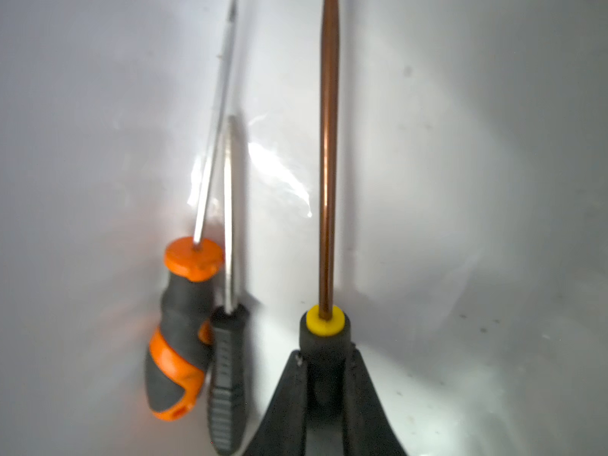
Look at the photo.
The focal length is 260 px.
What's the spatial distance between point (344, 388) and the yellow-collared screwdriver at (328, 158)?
64mm.
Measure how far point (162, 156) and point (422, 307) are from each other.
107mm.
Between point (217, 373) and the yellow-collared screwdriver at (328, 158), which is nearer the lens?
The yellow-collared screwdriver at (328, 158).
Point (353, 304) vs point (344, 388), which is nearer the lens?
Point (344, 388).
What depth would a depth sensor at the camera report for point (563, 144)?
71mm.
